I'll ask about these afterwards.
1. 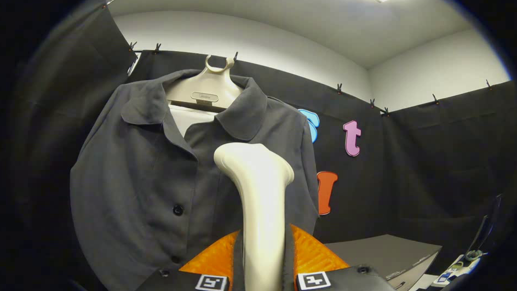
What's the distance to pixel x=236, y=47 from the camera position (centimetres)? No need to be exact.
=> 171
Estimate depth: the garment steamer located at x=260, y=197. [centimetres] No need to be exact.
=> 13
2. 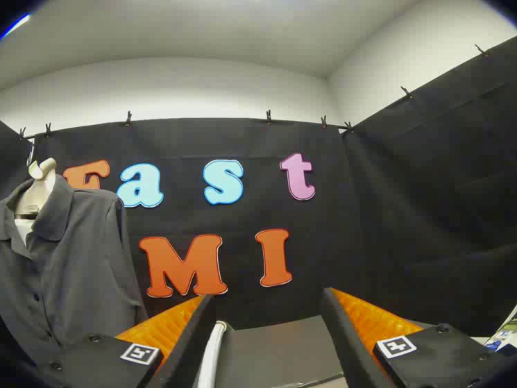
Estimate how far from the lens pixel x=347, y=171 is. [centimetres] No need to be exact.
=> 137
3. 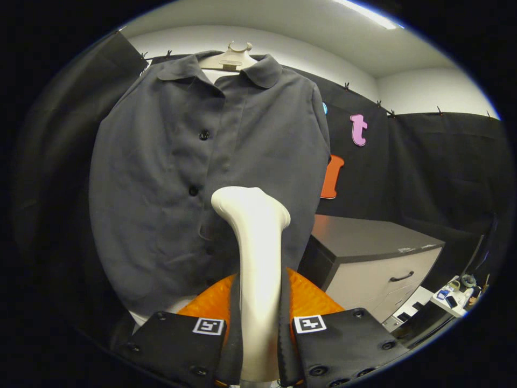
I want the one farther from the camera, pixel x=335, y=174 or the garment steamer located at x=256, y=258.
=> pixel x=335, y=174
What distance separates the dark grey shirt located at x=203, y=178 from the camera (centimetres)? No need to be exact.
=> 25
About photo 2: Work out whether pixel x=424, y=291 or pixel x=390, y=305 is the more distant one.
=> pixel x=390, y=305
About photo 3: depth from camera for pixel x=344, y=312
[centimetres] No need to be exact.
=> 6
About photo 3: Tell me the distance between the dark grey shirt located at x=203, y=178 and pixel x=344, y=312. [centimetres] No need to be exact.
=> 25
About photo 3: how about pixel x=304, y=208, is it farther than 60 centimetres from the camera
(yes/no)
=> no
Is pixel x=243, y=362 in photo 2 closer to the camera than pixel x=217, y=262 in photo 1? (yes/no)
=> no
